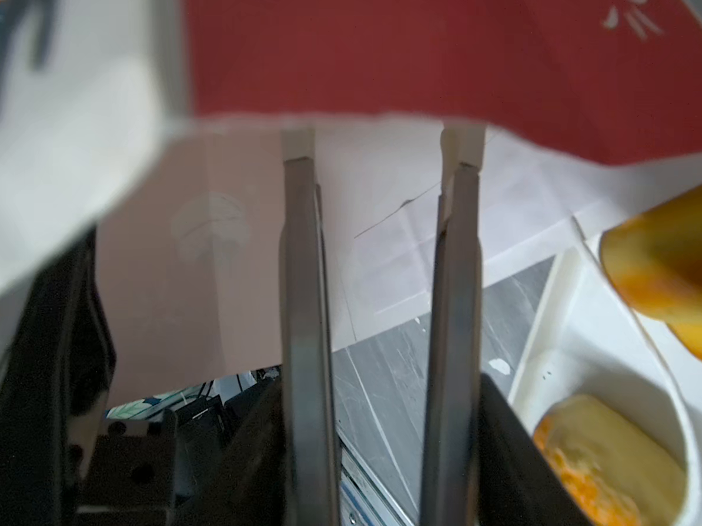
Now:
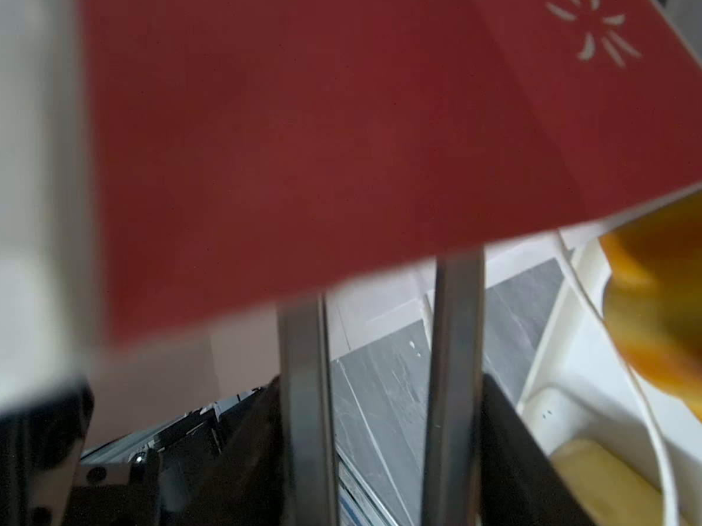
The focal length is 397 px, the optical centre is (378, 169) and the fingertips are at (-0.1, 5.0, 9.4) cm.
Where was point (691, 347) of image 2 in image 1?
[673, 267]
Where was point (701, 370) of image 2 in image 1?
[682, 286]
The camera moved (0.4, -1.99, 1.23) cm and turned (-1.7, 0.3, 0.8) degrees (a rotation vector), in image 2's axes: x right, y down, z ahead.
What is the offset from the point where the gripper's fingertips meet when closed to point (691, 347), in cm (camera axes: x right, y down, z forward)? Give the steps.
Match in image 1: (673, 267)
Lens distortion: small
With the camera's turn undone = (673, 267) rotated by (1.7, -0.3, -0.8) degrees = (669, 250)
Shift in y = 250 - 347 = -97 px
Pixels from centre = 250 - 169 = 81 px
Depth = (focal length · move down - pixels from centre · move ahead) / shift = (397 · (-1.99) - 81 · 1.23) / (-97) = (-790.03 - 99.63) / (-97) = -889.66 / (-97) = 9.2 cm
Right of the camera ≈ 7.2 cm
Down from the camera ≈ 3.9 cm
Offset = (right, down, depth) - fingertips = (7.2, 3.9, 9.2) - (-0.1, 5.0, 9.4) = (7.3, -1.1, -0.2) cm
Between the fingers? no
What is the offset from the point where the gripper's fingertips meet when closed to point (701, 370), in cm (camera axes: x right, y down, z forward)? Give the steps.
Match in image 1: (682, 286)
Lens distortion: small
With the camera's turn undone = (682, 286) rotated by (1.7, -0.3, -0.8) degrees = (678, 269)
Shift in y = 269 - 370 = -101 px
Pixels from centre = 269 - 169 = 100 px
Depth = (focal length · move down - pixels from centre · move ahead) / shift = (397 · (-1.99) - 100 · 1.23) / (-101) = (-790.03 - 123) / (-101) = -913.03 / (-101) = 9.0 cm
Right of the camera ≈ 7.4 cm
Down from the camera ≈ 4.3 cm
Offset = (right, down, depth) - fingertips = (7.4, 4.3, 9.0) - (-0.1, 5.0, 9.4) = (7.5, -0.7, -0.4) cm
Between the fingers? no
